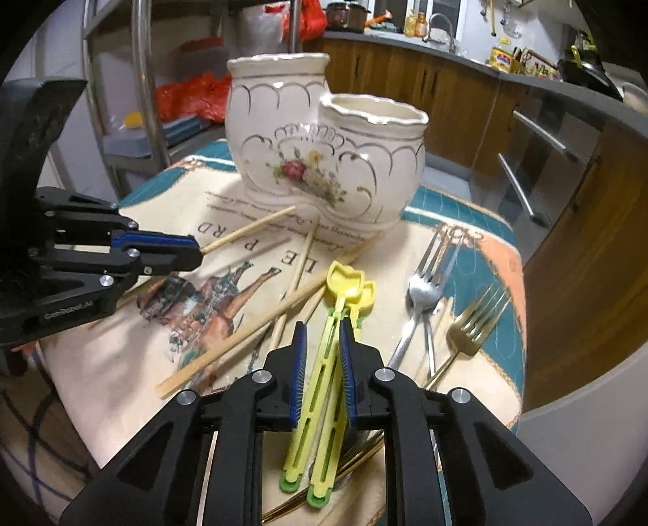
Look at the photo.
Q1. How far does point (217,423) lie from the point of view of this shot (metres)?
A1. 0.060

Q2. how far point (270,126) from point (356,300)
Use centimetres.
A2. 13.4

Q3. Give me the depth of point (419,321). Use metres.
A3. 0.152

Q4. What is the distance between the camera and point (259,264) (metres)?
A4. 0.174

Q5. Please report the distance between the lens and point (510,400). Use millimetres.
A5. 111

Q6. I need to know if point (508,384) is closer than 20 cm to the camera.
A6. Yes.

